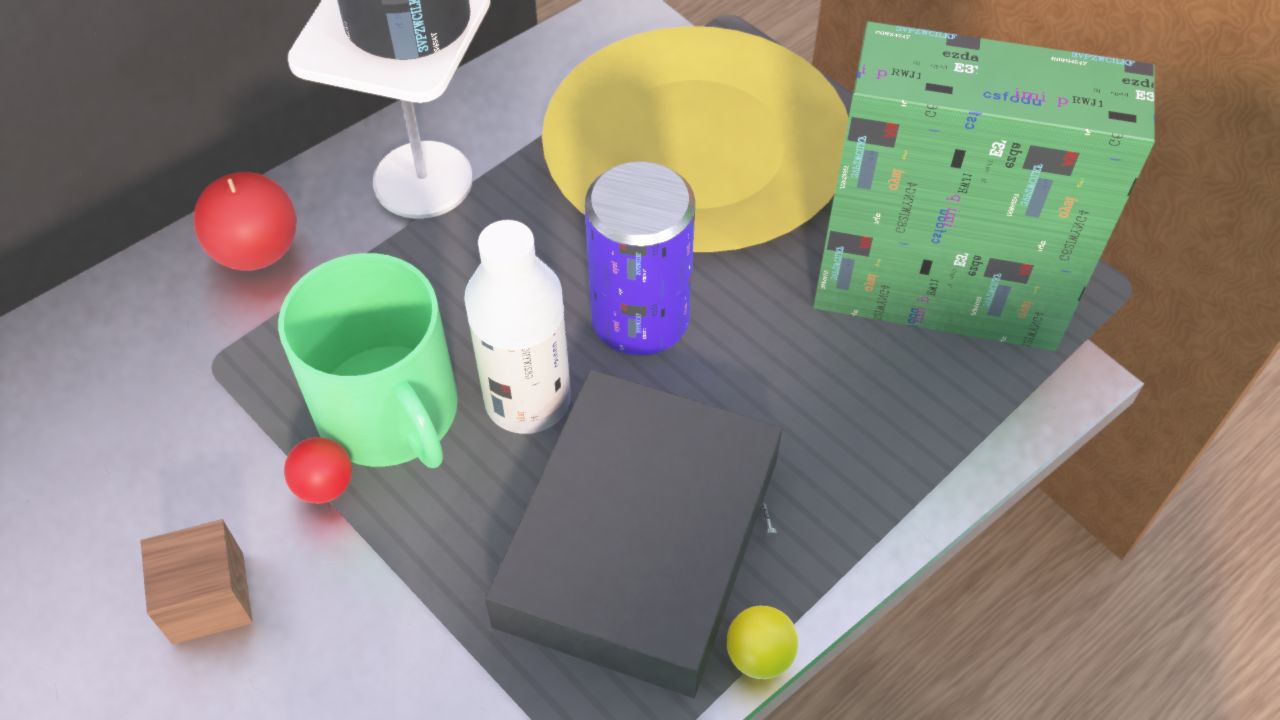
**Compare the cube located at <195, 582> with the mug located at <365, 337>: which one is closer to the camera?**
Checking the cube located at <195, 582> against the mug located at <365, 337>, the one with less depth is the cube.

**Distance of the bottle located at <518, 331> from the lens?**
Seen from the camera, the bottle located at <518, 331> lies at a depth of 0.717 metres.

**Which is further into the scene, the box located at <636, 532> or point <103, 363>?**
Of the pair the box located at <636, 532> and point <103, 363>, the one farther out is point <103, 363>.

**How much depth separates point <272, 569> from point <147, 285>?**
The camera's distance to point <147, 285> is greater than its distance to point <272, 569> by 0.120 metres.

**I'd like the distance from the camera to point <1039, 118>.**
The camera is separated from point <1039, 118> by 0.687 metres.

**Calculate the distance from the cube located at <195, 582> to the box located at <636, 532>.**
The distance of the cube located at <195, 582> from the box located at <636, 532> is about 0.245 metres.

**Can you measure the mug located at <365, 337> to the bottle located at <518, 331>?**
distance from the mug located at <365, 337> to the bottle located at <518, 331> is roughly 0.156 metres

